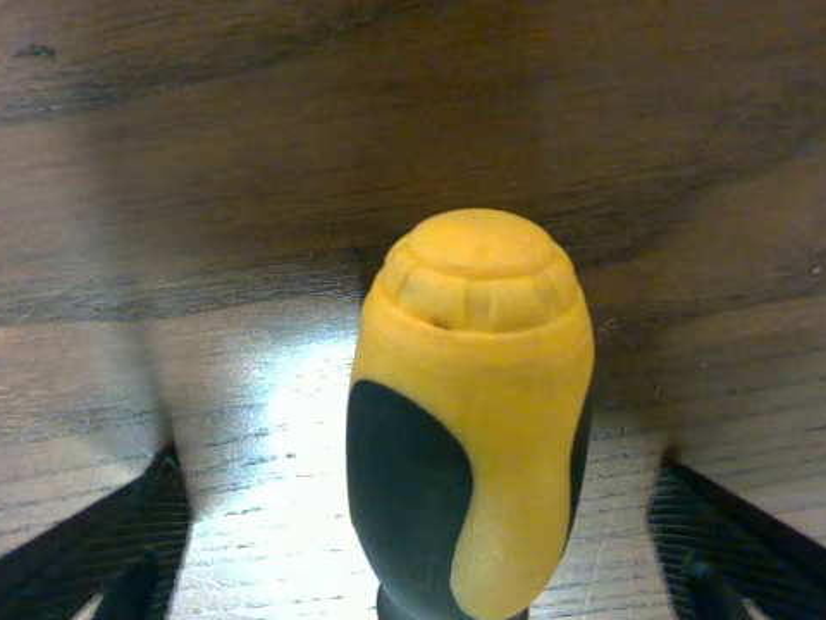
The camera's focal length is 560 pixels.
- the yellow-and-black screwdriver handle near 470,379 gripper-relative location (mm; use signs: + is left and down and forward): [-6, -42, -25]
